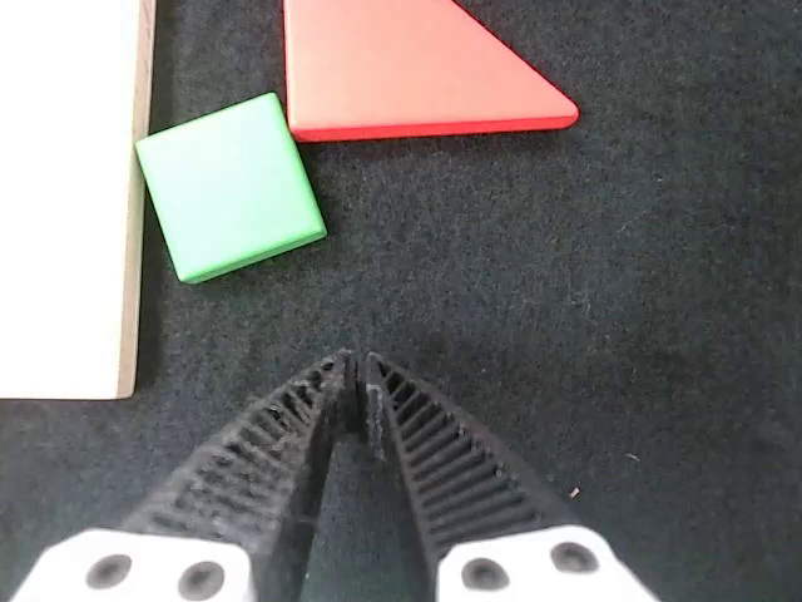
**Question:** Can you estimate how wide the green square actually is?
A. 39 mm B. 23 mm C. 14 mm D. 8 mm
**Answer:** A

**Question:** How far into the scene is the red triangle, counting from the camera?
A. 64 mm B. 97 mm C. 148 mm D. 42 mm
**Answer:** C

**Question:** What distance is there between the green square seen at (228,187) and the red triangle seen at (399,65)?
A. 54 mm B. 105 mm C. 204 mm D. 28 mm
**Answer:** A

